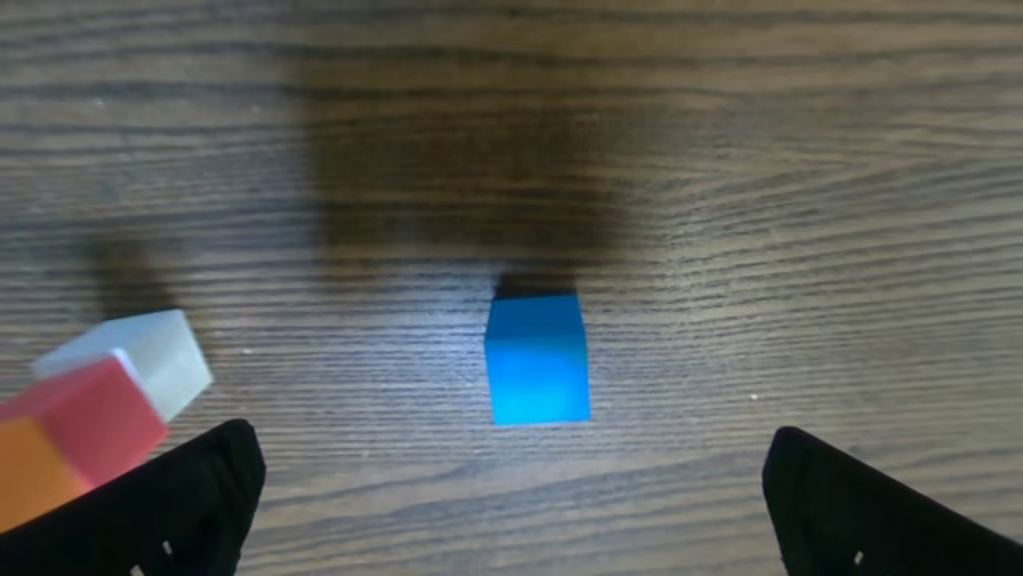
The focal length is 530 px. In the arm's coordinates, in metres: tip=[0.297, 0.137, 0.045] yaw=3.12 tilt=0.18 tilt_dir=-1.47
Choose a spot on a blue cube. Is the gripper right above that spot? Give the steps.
Blue cube: pixel (534, 344)
Going straight down, the gripper lands at: (515, 369)
Gap right in the picture ≈ 0.005 m
Gap up in the picture ≈ 0.007 m
Picture right, in the arm's axes = (cos(yaw), sin(yaw)) = (cos(3.12), sin(3.12)) = (-1.000, 0.022)
Picture up, in the arm's axes = (-sin(yaw), cos(yaw)) = (-0.022, -1.000)
Move = gap right × picture right + gap up × picture up = 0.005 × (-1.000, 0.022) + 0.007 × (-0.022, -1.000) = (-0.005, -0.007) m
Goal = tip + move = (0.297, 0.137) + (-0.005, -0.007) = (0.292, 0.130) m
Length of the move = √((-0.005)² + (-0.007)²) = 0.009 m
Lined up (within 0.02 m)? 0.009 < 0.02, so yes
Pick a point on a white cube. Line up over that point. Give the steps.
White cube: pixel (151, 338)
Going straight down, the gripper lands at: (515, 369)
Gap right in the picture ≈ -0.103 m
Gap up in the picture ≈ 0.001 m
Picture right, in the arm's axes = (cos(yaw), sin(yaw)) = (cos(3.12), sin(3.12)) = (-1.000, 0.022)
Picture up, in the arm's axes = (-sin(yaw), cos(yaw)) = (-0.022, -1.000)
Move = gap right × picture right + gap up × picture up = -0.103 × (-1.000, 0.022) + 0.001 × (-0.022, -1.000) = (0.103, -0.003) m
Goal = tip + move = (0.297, 0.137) + (0.103, -0.003) = (0.400, 0.134) m
Length of the move = √(0.103² + (-0.003)²) = 0.103 m
Already lined up (within 0.02 m)? 0.103 ≥ 0.02, so no
